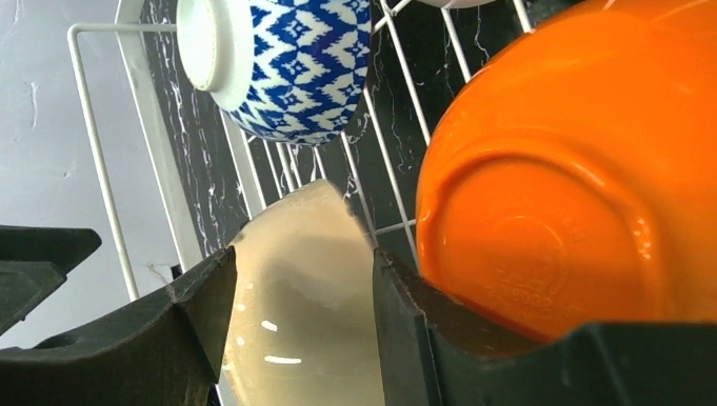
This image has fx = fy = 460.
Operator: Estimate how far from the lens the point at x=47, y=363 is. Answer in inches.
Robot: 1.7 in.
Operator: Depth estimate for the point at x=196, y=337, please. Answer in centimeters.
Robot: 9.6 cm.
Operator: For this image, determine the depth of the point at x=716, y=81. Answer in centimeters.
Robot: 8.1 cm.
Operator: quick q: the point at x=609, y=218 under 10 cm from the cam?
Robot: Yes.
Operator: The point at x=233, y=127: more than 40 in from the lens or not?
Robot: No.
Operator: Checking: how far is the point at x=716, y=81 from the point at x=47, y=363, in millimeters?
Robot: 106 mm.
